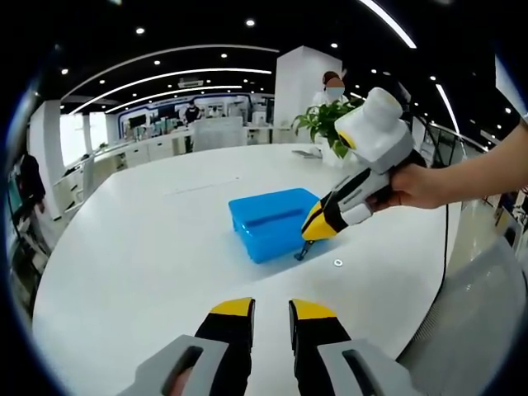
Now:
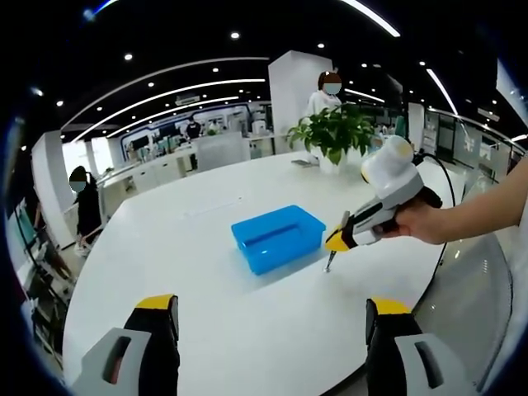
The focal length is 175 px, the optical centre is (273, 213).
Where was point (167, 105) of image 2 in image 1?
[169, 86]
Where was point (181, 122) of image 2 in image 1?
[181, 105]
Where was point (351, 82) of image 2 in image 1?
[357, 85]
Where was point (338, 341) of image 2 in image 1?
hidden
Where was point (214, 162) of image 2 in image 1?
[210, 146]
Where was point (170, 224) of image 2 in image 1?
[157, 199]
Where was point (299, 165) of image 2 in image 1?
[300, 155]
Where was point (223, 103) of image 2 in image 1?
[226, 91]
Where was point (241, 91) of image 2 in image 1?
[245, 80]
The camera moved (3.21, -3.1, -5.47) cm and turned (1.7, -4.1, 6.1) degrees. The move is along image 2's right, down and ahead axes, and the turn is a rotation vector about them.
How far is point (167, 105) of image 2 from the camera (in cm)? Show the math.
Match in image 1: (169, 86)
Lens distortion: too large to triangulate
Depth by eye ≈ 368.3 cm
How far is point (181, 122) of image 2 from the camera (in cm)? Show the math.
Match in image 1: (181, 105)
Lens distortion: too large to triangulate
Depth by eye ≈ 413.8 cm
